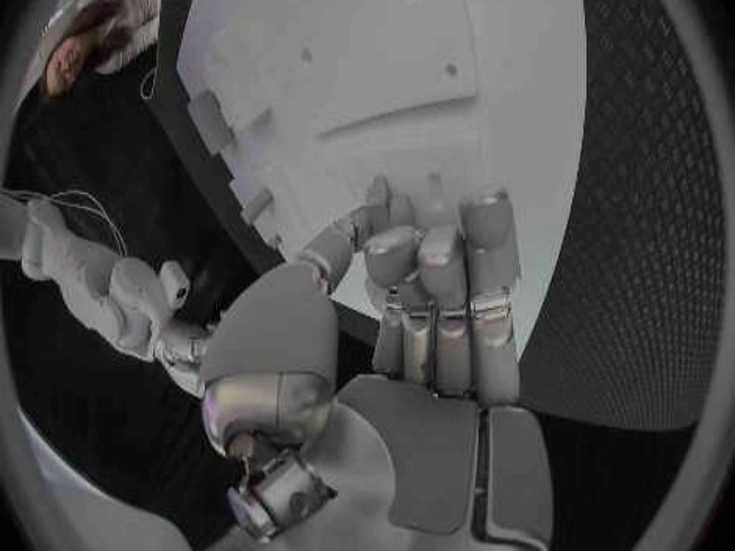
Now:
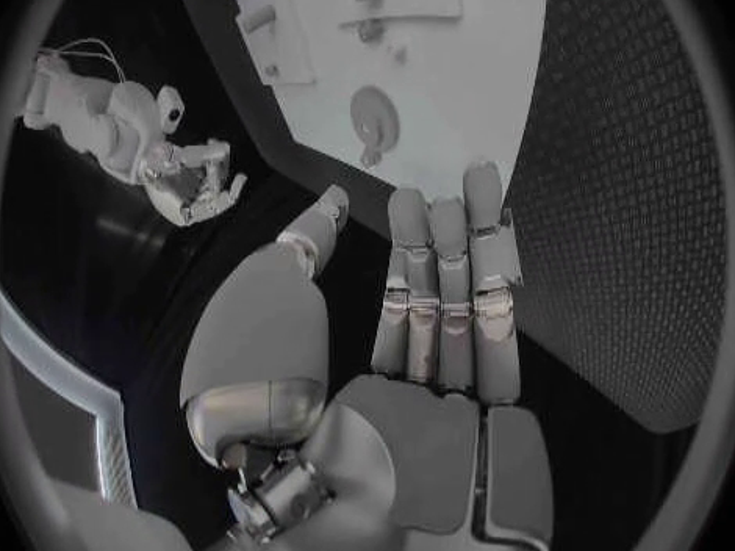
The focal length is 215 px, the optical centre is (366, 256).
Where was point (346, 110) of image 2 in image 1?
[360, 284]
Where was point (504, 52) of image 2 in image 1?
[525, 251]
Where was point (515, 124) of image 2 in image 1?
[534, 301]
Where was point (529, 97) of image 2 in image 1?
[548, 281]
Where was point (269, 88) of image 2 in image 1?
[271, 243]
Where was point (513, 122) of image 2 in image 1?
[532, 300]
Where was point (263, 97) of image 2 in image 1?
[265, 248]
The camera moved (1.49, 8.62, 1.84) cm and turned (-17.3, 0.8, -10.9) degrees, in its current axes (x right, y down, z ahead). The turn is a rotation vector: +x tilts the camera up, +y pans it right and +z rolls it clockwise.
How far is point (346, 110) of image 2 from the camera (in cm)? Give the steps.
Same point in image 1: (360, 284)
Lens distortion: too large to triangulate
Depth ≈ 23.2 cm
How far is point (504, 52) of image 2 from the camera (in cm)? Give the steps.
Same point in image 1: (525, 251)
Lens distortion: too large to triangulate
Depth ≈ 9.6 cm
